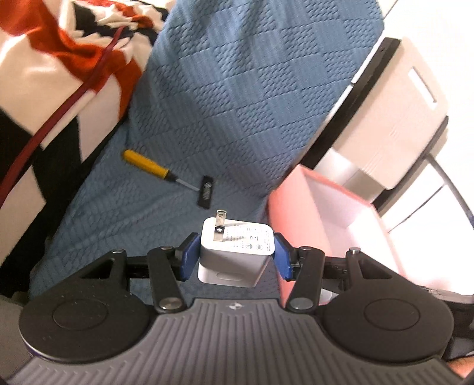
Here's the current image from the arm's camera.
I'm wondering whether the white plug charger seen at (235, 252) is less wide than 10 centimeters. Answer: Yes.
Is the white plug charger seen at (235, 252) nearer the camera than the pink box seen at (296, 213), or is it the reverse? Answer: The white plug charger sits closer.
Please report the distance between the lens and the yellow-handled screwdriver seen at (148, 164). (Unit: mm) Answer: It's about 396 millimeters away.
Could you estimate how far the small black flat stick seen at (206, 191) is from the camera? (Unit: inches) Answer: Approximately 17.2 inches.
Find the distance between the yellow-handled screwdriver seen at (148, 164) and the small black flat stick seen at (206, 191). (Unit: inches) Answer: About 4.9 inches apart.
